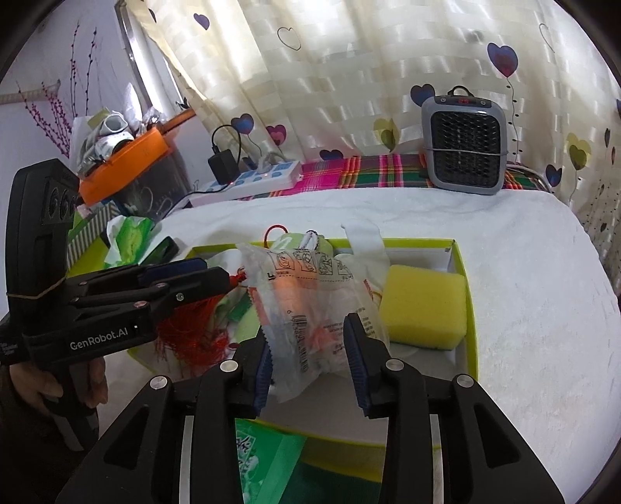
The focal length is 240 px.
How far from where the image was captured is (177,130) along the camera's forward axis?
482 mm

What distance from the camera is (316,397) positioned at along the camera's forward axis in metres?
0.144

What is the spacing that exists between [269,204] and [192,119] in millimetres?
353

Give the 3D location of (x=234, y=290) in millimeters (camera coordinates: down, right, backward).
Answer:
(25, -62, -191)

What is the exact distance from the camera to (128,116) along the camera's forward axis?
38.6 centimetres

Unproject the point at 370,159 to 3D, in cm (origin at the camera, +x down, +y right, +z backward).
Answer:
(-18.8, 11.6, -40.9)

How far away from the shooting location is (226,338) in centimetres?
17.3

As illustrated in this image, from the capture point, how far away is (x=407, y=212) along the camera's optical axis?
0.866 ft

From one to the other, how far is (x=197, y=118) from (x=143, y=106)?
18.4cm

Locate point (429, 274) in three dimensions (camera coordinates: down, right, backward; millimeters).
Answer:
(10, 84, -151)

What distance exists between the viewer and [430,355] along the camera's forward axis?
0.455 ft

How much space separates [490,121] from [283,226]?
0.983 feet

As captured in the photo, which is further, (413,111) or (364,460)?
(413,111)

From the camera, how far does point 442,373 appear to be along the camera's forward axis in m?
0.129

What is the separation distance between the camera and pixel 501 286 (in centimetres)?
15.5

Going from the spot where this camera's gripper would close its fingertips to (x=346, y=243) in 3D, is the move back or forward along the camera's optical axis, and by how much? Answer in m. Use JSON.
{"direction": "forward", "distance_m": 0.063}

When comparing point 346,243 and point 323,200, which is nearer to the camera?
point 346,243

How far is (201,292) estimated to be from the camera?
0.145m

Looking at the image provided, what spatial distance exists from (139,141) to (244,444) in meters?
0.580

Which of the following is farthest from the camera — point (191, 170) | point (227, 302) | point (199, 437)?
point (191, 170)

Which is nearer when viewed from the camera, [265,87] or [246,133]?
[265,87]

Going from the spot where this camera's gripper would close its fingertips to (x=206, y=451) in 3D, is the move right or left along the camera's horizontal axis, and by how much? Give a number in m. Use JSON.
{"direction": "left", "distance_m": 0.026}

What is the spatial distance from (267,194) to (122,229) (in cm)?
30.5

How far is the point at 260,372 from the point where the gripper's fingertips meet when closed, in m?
0.054

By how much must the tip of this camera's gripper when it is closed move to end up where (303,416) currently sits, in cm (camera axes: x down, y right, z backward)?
(6.7, -0.5, -0.5)

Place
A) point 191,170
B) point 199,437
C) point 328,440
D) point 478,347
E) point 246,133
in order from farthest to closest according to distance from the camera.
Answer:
point 191,170, point 246,133, point 478,347, point 328,440, point 199,437

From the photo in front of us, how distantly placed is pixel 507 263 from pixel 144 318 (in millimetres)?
277
